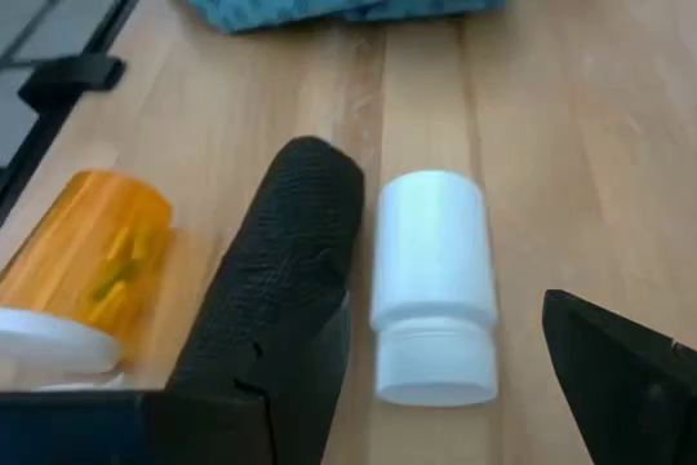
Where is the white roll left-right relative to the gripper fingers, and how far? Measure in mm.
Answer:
3 to the left
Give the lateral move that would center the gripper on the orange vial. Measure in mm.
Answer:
127 to the left
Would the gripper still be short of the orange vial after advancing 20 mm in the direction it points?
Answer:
Yes
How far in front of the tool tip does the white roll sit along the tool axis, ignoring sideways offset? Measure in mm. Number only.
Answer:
6
